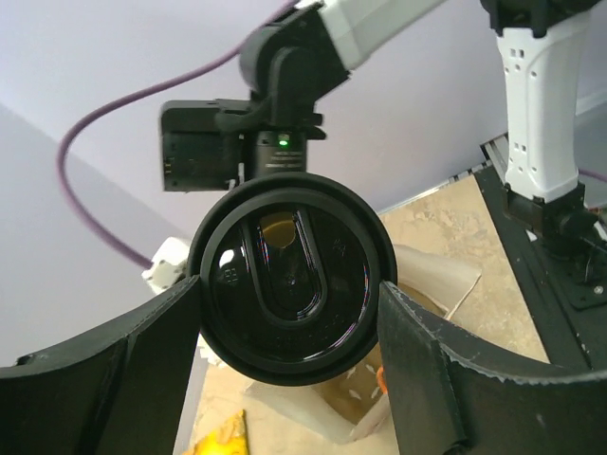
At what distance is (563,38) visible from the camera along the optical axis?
32.9cm

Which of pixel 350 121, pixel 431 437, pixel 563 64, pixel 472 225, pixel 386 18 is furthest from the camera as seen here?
pixel 350 121

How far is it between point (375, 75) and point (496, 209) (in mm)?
325

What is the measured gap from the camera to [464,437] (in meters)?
0.07

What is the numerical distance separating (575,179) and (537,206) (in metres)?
0.05

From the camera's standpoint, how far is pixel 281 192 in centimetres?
14.2

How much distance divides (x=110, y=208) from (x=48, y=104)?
24.0 centimetres

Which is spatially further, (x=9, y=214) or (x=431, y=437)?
(x=9, y=214)

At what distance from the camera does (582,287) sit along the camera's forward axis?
0.48m

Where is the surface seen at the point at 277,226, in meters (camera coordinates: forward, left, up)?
(0.147, 0.013, 0.002)

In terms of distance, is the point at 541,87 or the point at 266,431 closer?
the point at 541,87

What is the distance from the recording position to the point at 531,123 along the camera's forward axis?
386mm

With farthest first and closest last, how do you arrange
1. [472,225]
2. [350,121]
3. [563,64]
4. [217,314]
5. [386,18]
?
1. [350,121]
2. [472,225]
3. [563,64]
4. [386,18]
5. [217,314]

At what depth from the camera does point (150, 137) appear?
79.3 cm

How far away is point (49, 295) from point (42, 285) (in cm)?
2.2

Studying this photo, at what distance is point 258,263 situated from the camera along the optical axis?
14.5 cm

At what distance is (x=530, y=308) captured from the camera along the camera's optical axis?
52.1 centimetres

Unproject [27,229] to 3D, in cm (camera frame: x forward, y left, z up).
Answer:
(68.7, 53.1, 0.1)

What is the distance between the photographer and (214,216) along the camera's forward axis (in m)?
0.15

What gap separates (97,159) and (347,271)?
87.3cm

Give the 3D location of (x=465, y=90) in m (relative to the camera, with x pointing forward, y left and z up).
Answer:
(0.677, -0.287, 0.259)

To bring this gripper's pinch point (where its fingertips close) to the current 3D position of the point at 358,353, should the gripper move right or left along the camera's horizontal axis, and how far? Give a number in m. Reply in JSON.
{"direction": "right", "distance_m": 0.028}

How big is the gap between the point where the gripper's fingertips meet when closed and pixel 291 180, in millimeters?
44

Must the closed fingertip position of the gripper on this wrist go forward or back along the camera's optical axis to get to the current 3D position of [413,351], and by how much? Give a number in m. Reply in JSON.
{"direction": "back", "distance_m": 0.049}

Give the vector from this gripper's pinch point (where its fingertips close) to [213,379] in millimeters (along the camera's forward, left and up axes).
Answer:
(699, 212, -319)

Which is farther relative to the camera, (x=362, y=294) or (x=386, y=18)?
(x=386, y=18)

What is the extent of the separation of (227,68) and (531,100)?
520 mm
